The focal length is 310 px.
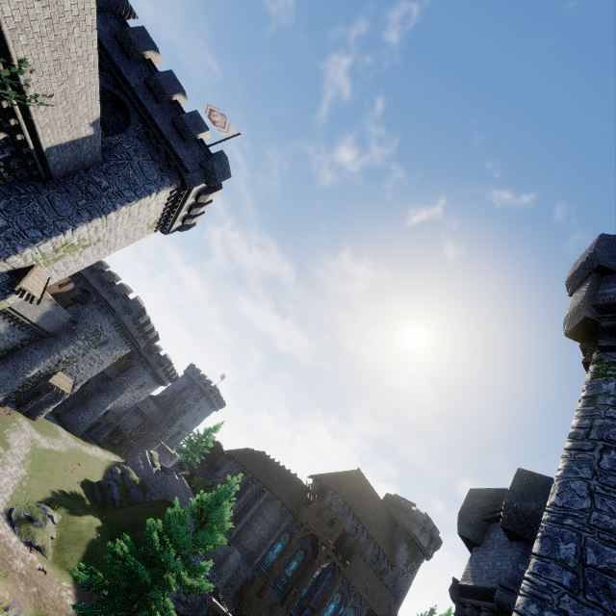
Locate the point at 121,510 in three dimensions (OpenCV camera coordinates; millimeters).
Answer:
(-20616, 22427, 34094)

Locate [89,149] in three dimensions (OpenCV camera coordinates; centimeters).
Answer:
(-1084, -784, 1524)

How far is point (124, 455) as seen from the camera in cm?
6181

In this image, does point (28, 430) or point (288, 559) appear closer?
point (288, 559)

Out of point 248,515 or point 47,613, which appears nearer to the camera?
point 47,613

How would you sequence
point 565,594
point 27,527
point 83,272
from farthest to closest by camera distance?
point 83,272 > point 27,527 > point 565,594

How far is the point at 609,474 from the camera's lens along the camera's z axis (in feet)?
17.4

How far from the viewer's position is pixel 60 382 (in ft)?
123

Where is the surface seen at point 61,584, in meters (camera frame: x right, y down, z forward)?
(-16.22, 18.18, 20.23)

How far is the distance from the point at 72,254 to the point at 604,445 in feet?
83.3

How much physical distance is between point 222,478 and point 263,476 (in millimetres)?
8144

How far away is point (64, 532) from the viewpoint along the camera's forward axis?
2512 centimetres

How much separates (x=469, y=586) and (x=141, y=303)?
1587 inches

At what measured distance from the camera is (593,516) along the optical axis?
496 centimetres

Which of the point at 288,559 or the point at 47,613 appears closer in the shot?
the point at 47,613

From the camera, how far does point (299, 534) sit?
3022 cm

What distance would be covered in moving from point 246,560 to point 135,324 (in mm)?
30053

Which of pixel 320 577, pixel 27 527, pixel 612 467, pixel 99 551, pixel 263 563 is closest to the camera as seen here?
pixel 612 467

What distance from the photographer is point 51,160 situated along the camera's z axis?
14289 millimetres

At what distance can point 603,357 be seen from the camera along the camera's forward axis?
23.9 feet

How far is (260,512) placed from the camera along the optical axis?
32969 millimetres

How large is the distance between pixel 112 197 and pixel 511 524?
2221cm

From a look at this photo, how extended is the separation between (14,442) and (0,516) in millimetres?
12114
